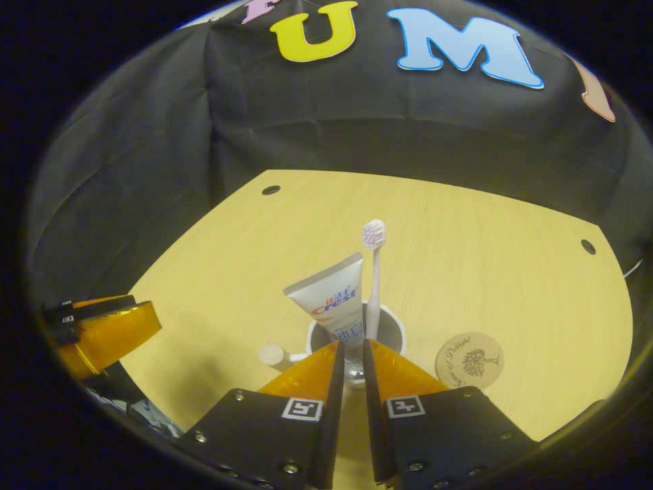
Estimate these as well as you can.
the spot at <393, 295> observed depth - 27.2 cm
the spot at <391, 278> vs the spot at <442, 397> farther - the spot at <391, 278>
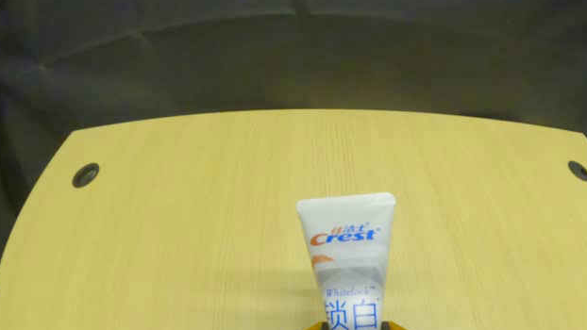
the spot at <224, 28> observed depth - 49.1 cm
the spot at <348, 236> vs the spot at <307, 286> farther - the spot at <307, 286>
